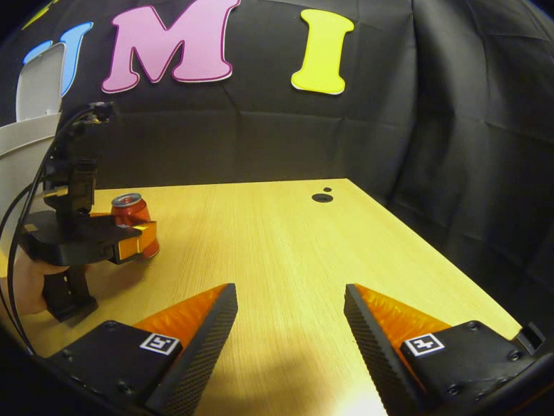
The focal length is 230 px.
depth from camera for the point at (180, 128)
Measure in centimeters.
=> 54.7 centimeters
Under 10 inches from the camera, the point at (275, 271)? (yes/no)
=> no
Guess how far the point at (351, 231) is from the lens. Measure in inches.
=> 18.4 inches
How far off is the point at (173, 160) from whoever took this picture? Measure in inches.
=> 23.8 inches
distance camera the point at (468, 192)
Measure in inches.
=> 20.5 inches
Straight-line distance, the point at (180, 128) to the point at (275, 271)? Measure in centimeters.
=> 48.4 centimeters
